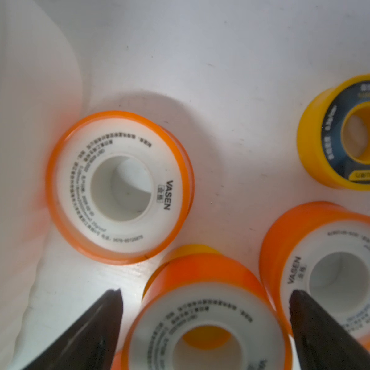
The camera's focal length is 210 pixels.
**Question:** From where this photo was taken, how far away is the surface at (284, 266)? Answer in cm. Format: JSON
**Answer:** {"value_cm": 10.0}

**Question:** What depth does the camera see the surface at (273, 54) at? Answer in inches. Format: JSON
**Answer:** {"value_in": 4.5}

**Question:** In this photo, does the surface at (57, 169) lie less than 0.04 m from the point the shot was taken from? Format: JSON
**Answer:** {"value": false}

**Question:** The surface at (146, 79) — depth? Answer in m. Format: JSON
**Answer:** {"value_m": 0.122}

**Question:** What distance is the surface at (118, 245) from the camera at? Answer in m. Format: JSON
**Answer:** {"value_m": 0.105}

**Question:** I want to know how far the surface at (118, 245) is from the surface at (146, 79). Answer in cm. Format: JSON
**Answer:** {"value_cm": 8.7}

